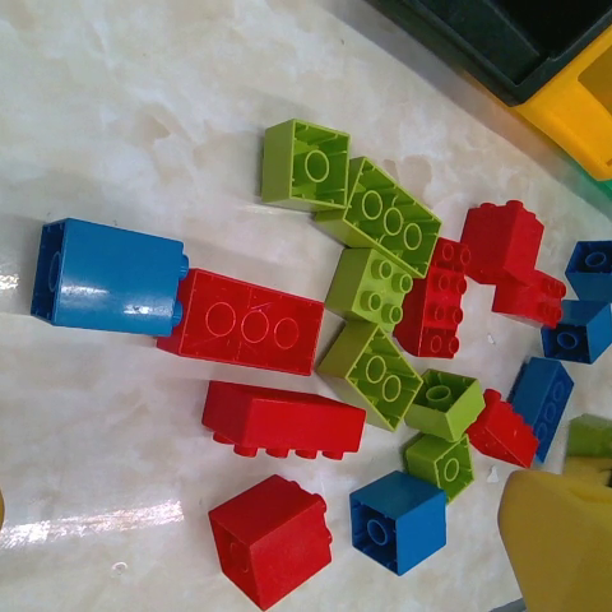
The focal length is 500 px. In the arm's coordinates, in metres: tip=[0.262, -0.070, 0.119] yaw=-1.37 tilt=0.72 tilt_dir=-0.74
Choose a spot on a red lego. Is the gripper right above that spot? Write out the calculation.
Red lego: pixel (273, 538)
Going straight down, the gripper lands at: (77, 390)
Offset right in the picture ≈ 0.065 m
Offset up in the picture ≈ -0.062 m
Picture right, in the arm's axes = (cos(yaw), sin(yaw)) = (cos(-1.37), sin(-1.37)) = (0.199, -0.980)
Picture up, in the arm's axes = (-sin(yaw), cos(yaw)) = (0.980, 0.199)
Move = offset right * picture right + offset up * picture up = 0.065 * (0.199, -0.980) + (-0.062) * (0.980, 0.199) = (-0.048, -0.076) m
Goal = tip + move = (0.262, -0.070) + (-0.048, -0.076) = (0.214, -0.146) m
Distance to move = sqrt((-0.048)^2 + (-0.076)^2) = 0.090 m
Lined up (within 0.02 m)? 0.090 >= 0.02, so no
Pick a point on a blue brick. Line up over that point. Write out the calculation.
Blue brick: pixel (602, 268)
Going straight down, the gripper lands at: (77, 390)
Offset right in the picture ≈ 0.373 m
Offset up in the picture ≈ 0.051 m
Picture right, in the arm's axes = (cos(yaw), sin(yaw)) = (cos(-1.37), sin(-1.37)) = (0.199, -0.980)
Picture up, in the arm's axes = (-sin(yaw), cos(yaw)) = (0.980, 0.199)
Move = offset right * picture right + offset up * picture up = 0.373 * (0.199, -0.980) + 0.051 * (0.980, 0.199) = (0.124, -0.355) m
Goal = tip + move = (0.262, -0.070) + (0.124, -0.355) = (0.386, -0.425) m
Distance to move = sqrt(0.124^2 + (-0.355)^2) = 0.376 m
Already lined up (within 0.02 m)? 0.376 >= 0.02, so no
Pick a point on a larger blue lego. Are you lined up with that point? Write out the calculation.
Larger blue lego: pixel (542, 389)
Going straight down, the gripper lands at: (77, 390)
Offset right in the picture ≈ 0.296 m
Offset up in the picture ≈ -0.032 m
Picture right, in the arm's axes = (cos(yaw), sin(yaw)) = (cos(-1.37), sin(-1.37)) = (0.199, -0.980)
Picture up, in the arm's axes = (-sin(yaw), cos(yaw)) = (0.980, 0.199)
Move = offset right * picture right + offset up * picture up = 0.296 * (0.199, -0.980) + (-0.032) * (0.980, 0.199) = (0.028, -0.296) m
Goal = tip + move = (0.262, -0.070) + (0.028, -0.296) = (0.290, -0.366) m
Distance to move = sqrt(0.028^2 + (-0.296)^2) = 0.297 m
Lined up (within 0.02 m)? 0.297 >= 0.02, so no
